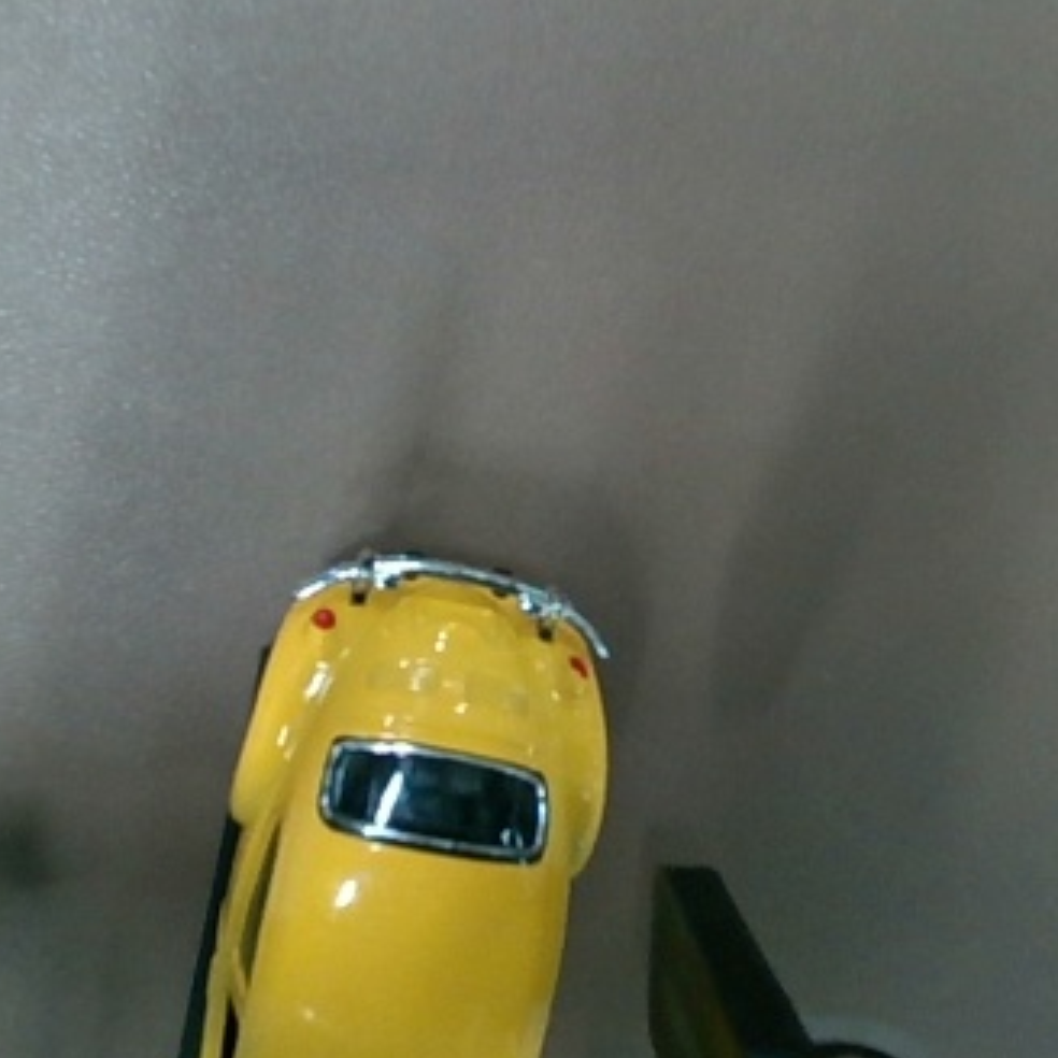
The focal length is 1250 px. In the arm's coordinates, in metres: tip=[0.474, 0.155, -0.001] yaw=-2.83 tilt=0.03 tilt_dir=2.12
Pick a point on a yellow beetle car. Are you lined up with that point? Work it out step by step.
Yellow beetle car: pixel (408, 843)
Spot straight below the gripper: (292, 893)
Offset right in the image ≈ 0.014 m
Offset up in the image ≈ 0.022 m
Image right, in the arm's axes = (cos(yaw), sin(yaw)) = (cos(-2.83), sin(-2.83)) = (-0.952, -0.307)
Image up, in the arm's axes = (-sin(yaw), cos(yaw)) = (0.307, -0.952)
Move = offset right * image right + offset up * image up = 0.014 * (-0.952, -0.307) + 0.022 * (0.307, -0.952) = (-0.007, -0.025) m
New position = tip + move = (0.474, 0.155) + (-0.007, -0.025) = (0.467, 0.130) m
Length of the move = sqrt((-0.007)^2 + (-0.025)^2) = 0.026 m
Lined up (within 0.02 m)? 0.026 >= 0.02, so no
